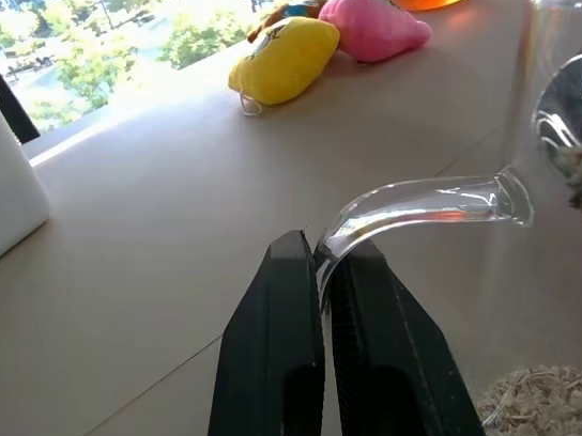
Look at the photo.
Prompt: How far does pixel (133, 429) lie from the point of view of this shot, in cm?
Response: 16 cm

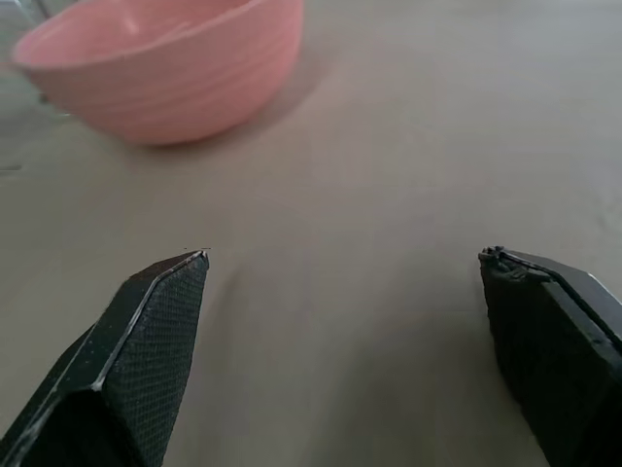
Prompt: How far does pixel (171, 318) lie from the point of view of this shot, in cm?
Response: 8 cm

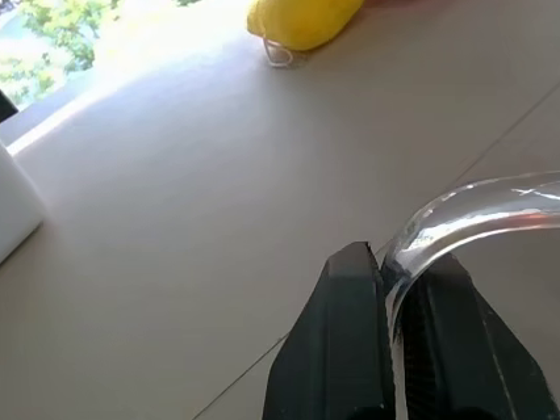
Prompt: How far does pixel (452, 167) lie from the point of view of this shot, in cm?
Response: 23 cm

